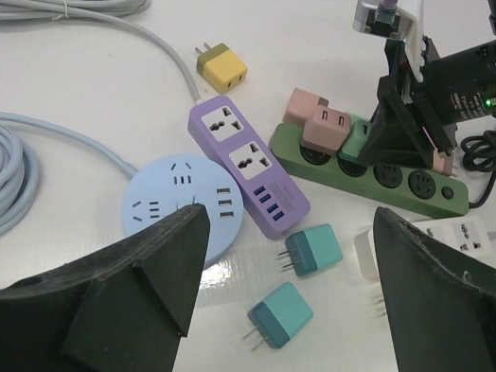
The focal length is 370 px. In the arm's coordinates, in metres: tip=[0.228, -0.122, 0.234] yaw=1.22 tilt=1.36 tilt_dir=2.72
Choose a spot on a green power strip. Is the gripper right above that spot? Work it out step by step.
Green power strip: pixel (445, 193)
Going straight down, the gripper lands at: (222, 289)
Offset right in the picture ≈ 0.246 m
Offset up in the picture ≈ 0.119 m
Picture right, in the arm's axes = (cos(yaw), sin(yaw)) = (cos(1.22), sin(1.22)) = (0.344, 0.939)
Picture up, in the arm's axes = (-sin(yaw), cos(yaw)) = (-0.939, 0.344)
Move = offset right * picture right + offset up * picture up = 0.246 * (0.344, 0.939) + 0.119 * (-0.939, 0.344) = (-0.027, 0.272) m
Goal = tip + move = (0.228, -0.122) + (-0.027, 0.272) = (0.201, 0.150) m
Distance to move = sqrt((-0.027)^2 + 0.272^2) = 0.273 m
Lined up (within 0.02 m)? 0.273 >= 0.02, so no
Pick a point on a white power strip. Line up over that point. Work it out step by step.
White power strip: pixel (464, 234)
Going straight down, the gripper lands at: (222, 289)
Offset right in the picture ≈ 0.264 m
Offset up in the picture ≈ 0.071 m
Picture right, in the arm's axes = (cos(yaw), sin(yaw)) = (cos(1.22), sin(1.22)) = (0.344, 0.939)
Picture up, in the arm's axes = (-sin(yaw), cos(yaw)) = (-0.939, 0.344)
Move = offset right * picture right + offset up * picture up = 0.264 * (0.344, 0.939) + 0.071 * (-0.939, 0.344) = (0.024, 0.272) m
Goal = tip + move = (0.228, -0.122) + (0.024, 0.272) = (0.252, 0.150) m
Distance to move = sqrt(0.024^2 + 0.272^2) = 0.273 m
Lined up before moving (within 0.02 m)? 0.273 >= 0.02, so no
